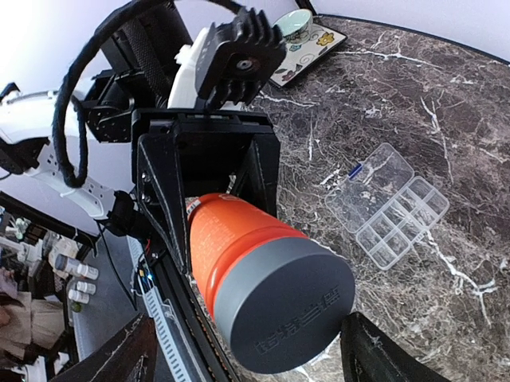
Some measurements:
Tell me where the lid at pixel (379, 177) is, measured from the fingertips: x, y, z in inches, camera axes x right, y down, z forward.
(7.8, -2.9, 11.1)
